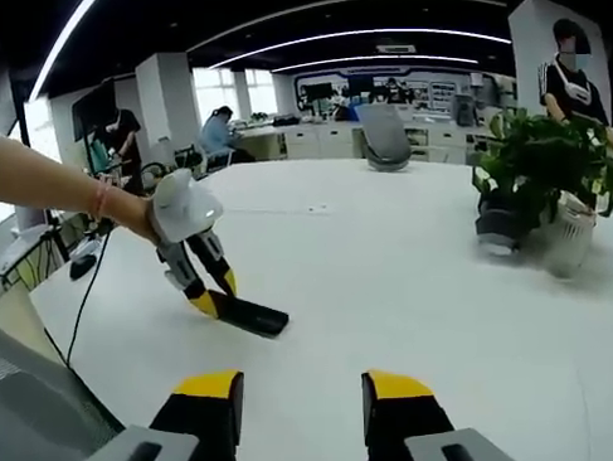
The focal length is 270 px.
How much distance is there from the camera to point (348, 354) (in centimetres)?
28.2

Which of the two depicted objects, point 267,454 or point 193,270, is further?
point 193,270

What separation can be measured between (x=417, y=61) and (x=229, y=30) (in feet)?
11.538

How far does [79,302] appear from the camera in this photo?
412mm

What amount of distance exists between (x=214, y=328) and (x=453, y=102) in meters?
3.172

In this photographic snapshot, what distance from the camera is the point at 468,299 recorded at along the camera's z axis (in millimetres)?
326

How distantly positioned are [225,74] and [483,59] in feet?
16.511

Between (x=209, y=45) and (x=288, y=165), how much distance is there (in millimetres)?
3947

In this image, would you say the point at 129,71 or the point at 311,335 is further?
the point at 129,71

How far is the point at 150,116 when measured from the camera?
324.8 cm

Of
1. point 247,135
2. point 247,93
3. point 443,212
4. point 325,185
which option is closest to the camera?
point 443,212

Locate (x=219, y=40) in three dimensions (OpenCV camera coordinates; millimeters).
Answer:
(-1388, -3150, 3350)

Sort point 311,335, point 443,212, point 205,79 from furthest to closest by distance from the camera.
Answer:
point 205,79
point 443,212
point 311,335

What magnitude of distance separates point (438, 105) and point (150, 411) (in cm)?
554.4

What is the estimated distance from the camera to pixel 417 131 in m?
2.264

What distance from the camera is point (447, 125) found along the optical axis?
2.220m

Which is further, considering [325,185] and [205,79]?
[205,79]

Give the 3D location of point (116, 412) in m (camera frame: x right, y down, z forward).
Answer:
(-0.238, 0.220, 0.204)

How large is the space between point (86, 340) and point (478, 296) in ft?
2.161

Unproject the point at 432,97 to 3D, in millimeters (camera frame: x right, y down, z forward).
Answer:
(2413, -2612, 4234)

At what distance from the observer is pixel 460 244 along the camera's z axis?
0.453 metres

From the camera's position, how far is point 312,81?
16.264 feet

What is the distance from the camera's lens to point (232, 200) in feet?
2.732
